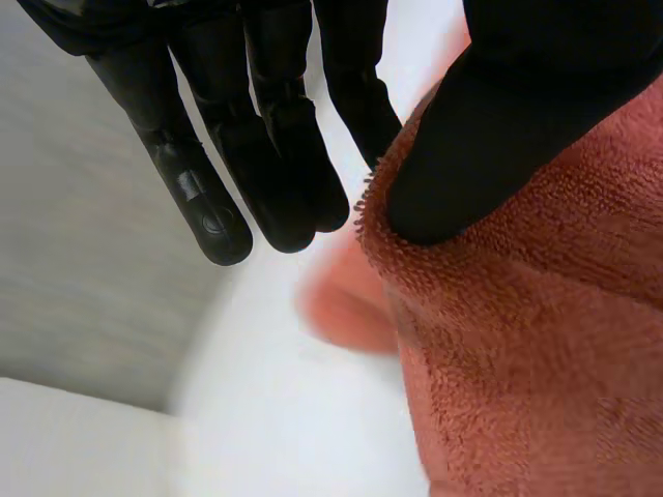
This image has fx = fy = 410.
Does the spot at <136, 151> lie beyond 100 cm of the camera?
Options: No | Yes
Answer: No
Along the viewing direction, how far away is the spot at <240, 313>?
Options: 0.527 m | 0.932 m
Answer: 0.527 m
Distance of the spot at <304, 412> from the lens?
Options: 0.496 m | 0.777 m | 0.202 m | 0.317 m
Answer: 0.317 m
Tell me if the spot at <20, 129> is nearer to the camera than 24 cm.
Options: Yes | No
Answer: No
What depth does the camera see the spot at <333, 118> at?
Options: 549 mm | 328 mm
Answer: 549 mm
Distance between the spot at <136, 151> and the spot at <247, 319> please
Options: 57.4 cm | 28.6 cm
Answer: 28.6 cm
